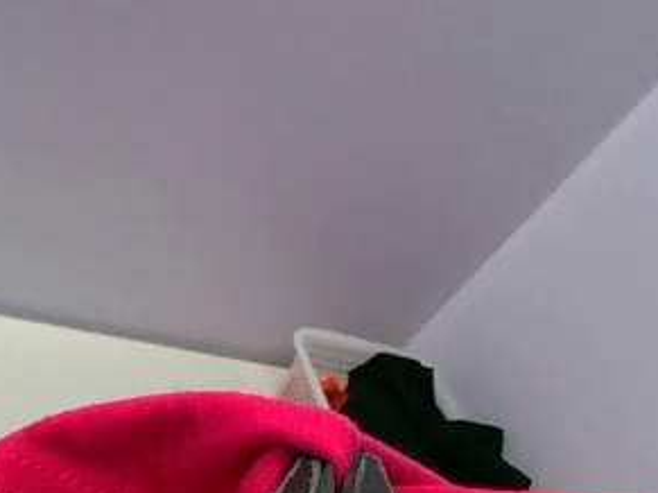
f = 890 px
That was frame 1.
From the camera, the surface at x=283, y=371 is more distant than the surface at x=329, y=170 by 22.6 cm.
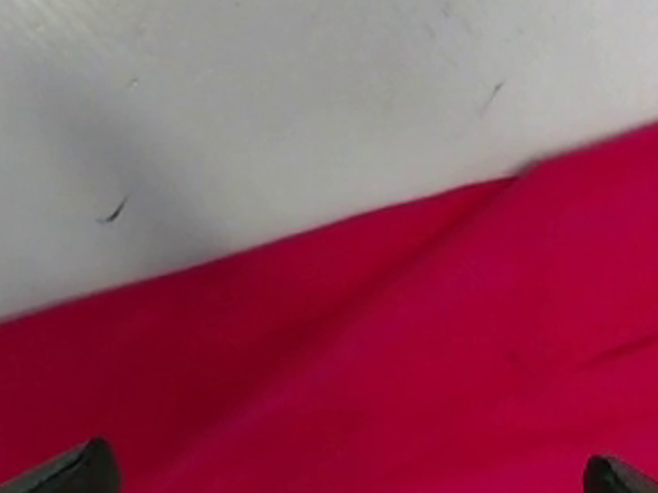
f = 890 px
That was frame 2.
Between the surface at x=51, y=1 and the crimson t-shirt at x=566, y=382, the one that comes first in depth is the surface at x=51, y=1.
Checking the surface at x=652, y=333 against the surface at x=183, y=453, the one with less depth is the surface at x=183, y=453.
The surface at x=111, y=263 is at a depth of 29.8 cm.
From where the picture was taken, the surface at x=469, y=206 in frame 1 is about 110.7 cm away.
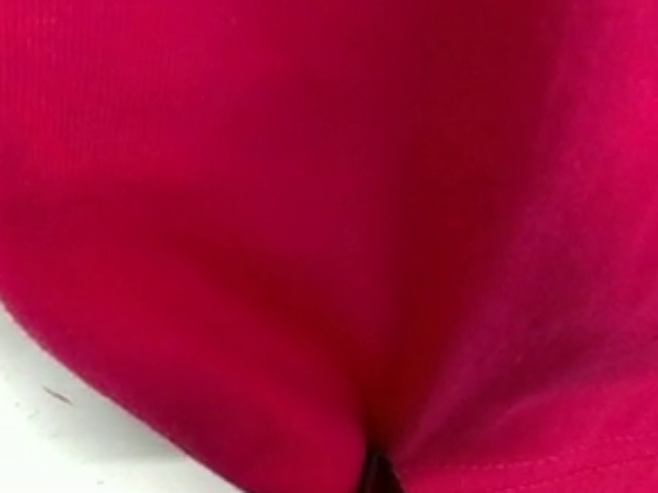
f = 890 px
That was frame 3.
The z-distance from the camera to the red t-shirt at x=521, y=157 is 11.3 cm.
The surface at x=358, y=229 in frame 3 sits 11.6 cm from the camera.
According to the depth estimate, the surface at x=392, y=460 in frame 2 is 36.2 cm from the camera.
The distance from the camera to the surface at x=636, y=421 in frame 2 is 41.0 cm.
